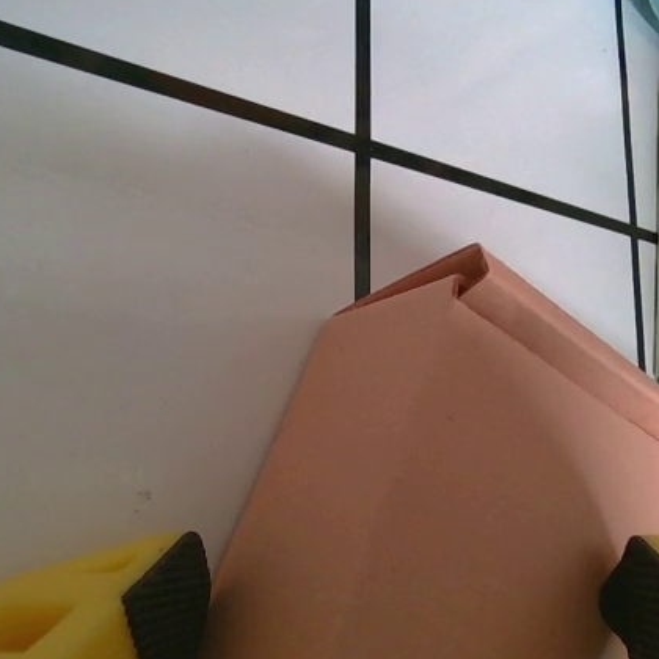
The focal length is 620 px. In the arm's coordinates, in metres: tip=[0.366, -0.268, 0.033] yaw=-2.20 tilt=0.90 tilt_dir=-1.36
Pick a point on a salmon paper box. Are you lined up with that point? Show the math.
Salmon paper box: at (473, 455)
Where the gripper would land, going straight down: (414, 563)
Gap right in the picture: about 0.000 m
Gap up in the picture: about 0.016 m
Picture right, in the arm's axes = (cos(yaw), sin(yaw)) = (cos(-2.20), sin(-2.20)) = (-0.589, -0.808)
Picture up, in the arm's axes = (-sin(yaw), cos(yaw)) = (0.808, -0.589)
Move = gap right * picture right + gap up * picture up = 0.000 * (-0.589, -0.808) + 0.016 * (0.808, -0.589) = (0.013, -0.009) m
New position = tip + move = (0.366, -0.268) + (0.013, -0.009) = (0.379, -0.277) m
Distance to move = sqrt(0.013^2 + (-0.009)^2) = 0.016 m
Lined up (within 0.02 m)? 0.016 < 0.02, so yes
